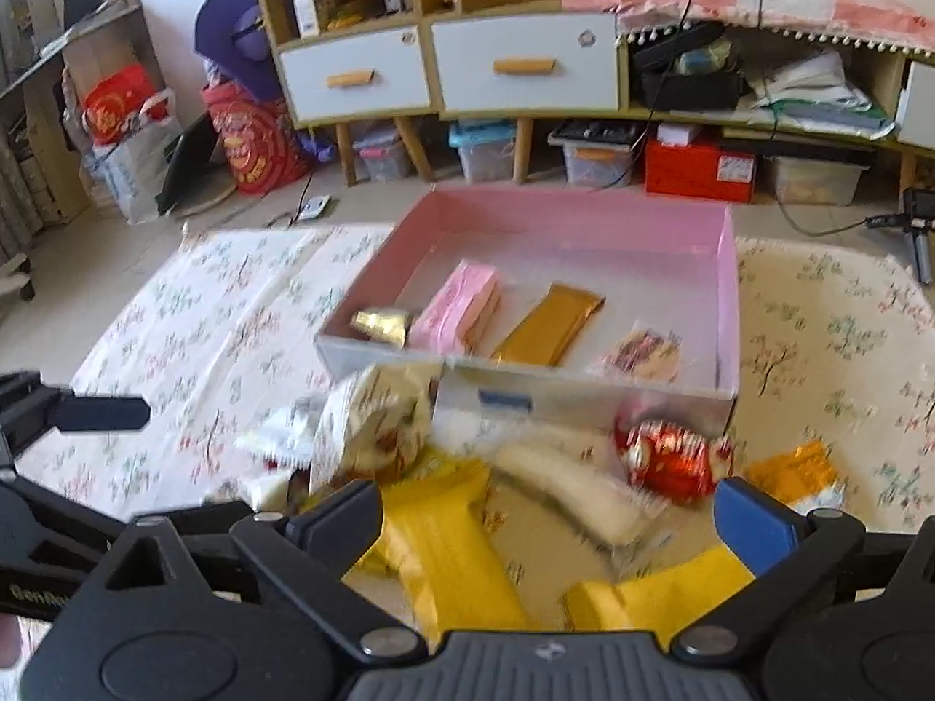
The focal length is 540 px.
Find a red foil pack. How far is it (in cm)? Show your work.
Pixel: (667, 459)
Edge pixels: (661, 494), (680, 426)
Size in the image = sqrt((680 - 661)^2 + (494 - 426)^2) = 71 px
Real size ≈ 3.6 cm
Distance = focal length * real size / size in the image = 540 * 3.6 / 71 = 27.4 cm
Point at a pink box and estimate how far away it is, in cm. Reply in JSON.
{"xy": [659, 258], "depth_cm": 42.2}
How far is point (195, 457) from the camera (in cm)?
32.1
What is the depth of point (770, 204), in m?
1.050
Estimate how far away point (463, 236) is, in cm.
46.2
